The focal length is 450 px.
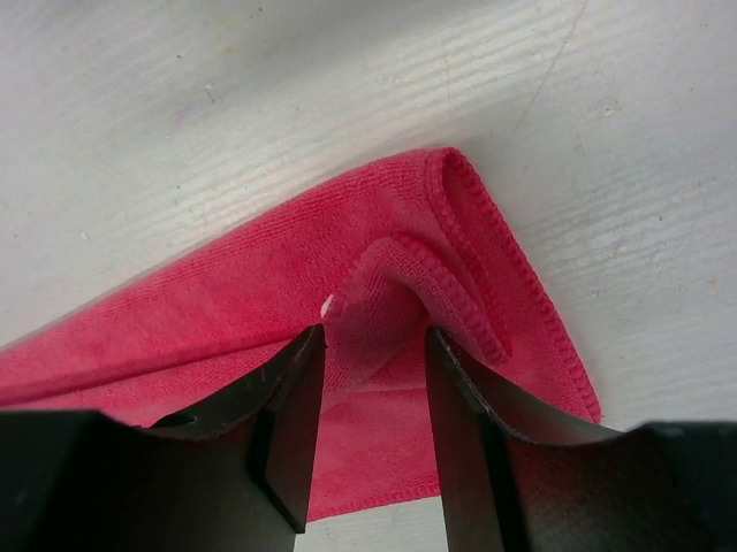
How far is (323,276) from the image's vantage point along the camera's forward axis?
0.553ft

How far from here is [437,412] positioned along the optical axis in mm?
124

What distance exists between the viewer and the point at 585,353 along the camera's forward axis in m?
0.164

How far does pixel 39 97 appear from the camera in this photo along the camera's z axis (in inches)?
7.01

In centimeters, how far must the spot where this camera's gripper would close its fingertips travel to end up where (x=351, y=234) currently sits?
3.7

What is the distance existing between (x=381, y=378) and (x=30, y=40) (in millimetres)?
186

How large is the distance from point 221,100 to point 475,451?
147 millimetres

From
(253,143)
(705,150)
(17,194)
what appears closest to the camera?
(705,150)

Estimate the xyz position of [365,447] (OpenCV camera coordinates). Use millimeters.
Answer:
(-5, 72, 196)

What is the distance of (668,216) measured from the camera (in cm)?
14.3

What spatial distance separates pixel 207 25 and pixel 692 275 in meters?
0.184

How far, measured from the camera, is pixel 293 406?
94mm

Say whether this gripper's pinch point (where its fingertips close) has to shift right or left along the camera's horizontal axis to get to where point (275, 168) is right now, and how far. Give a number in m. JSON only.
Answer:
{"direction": "left", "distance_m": 0.036}

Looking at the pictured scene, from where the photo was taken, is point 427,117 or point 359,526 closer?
point 427,117

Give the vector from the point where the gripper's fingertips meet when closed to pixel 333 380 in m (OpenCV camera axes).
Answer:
(-0.015, 0.018, 0.020)

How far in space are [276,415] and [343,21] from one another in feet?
0.414

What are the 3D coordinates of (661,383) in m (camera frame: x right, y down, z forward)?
(0.102, 0.036, 0.161)

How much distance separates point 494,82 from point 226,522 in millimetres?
137

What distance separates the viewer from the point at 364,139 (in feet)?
0.511

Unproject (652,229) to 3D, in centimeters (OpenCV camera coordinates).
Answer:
(8.9, -1.7, 14.5)

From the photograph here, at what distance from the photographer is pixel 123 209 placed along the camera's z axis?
0.613ft

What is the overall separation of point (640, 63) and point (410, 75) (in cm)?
6.8

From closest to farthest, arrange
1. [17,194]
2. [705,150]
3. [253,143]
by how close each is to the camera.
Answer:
[705,150], [253,143], [17,194]

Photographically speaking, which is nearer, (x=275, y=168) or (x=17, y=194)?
(x=275, y=168)

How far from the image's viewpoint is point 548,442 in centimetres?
6.3

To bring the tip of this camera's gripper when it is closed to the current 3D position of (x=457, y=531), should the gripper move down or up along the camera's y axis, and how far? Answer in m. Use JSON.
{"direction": "down", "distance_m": 0.034}
